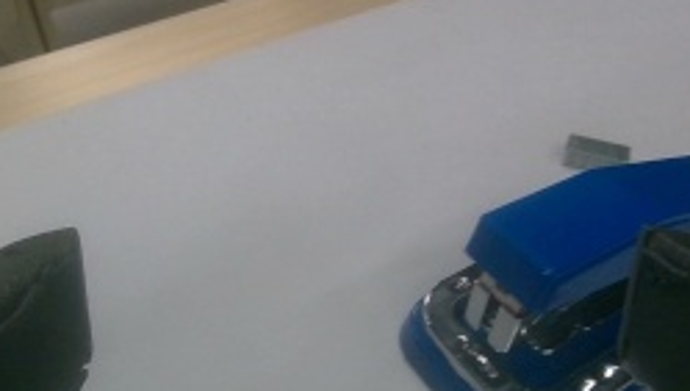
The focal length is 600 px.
Work out how far point (109, 214) is from the camera's viewpoint.
roughly 22.4 cm
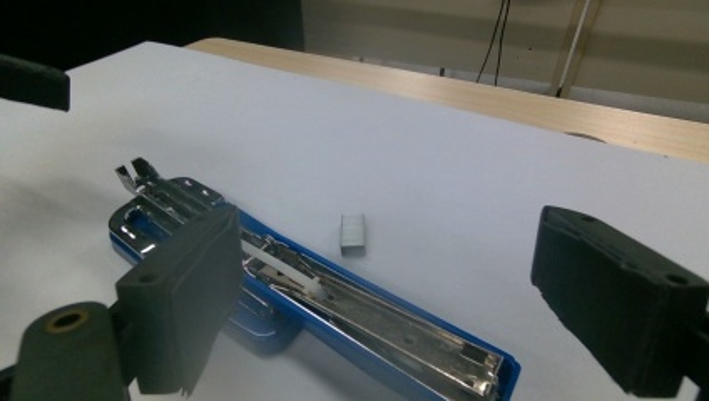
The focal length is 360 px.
Work out how far the small staple block seen at (351, 231) is from the camera's viewpoint.
roughly 19.5 cm
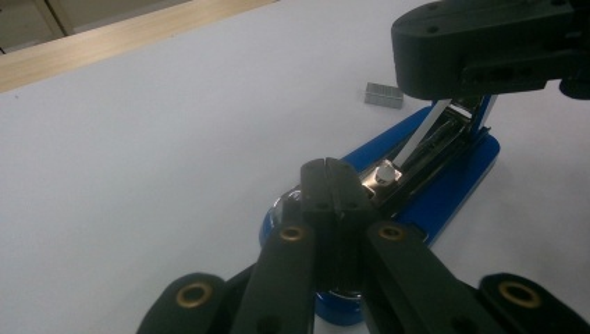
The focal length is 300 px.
Work out how far point (422, 162) is from the camera's viewpoint.
roughly 12.9 cm
